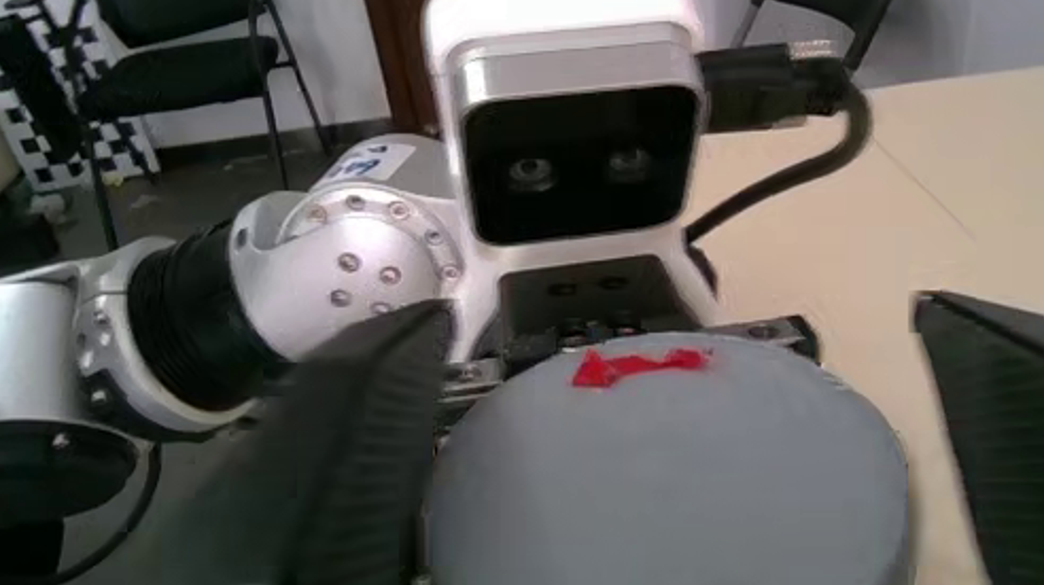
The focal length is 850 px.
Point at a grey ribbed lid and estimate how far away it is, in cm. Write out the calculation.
Location: (671, 569)
Edge pixels: (430, 557), (909, 530)
Apparent size = √((909 − 430)² + (557 − 530)²) = 480 px
Physical size ≈ 4.3 cm
Distance from the camera = focal length × physical size ÷ apparent size = 850 × 4.3 ÷ 480 = 7.6 cm
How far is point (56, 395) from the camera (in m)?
0.26
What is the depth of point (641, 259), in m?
0.17
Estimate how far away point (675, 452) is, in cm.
8.3
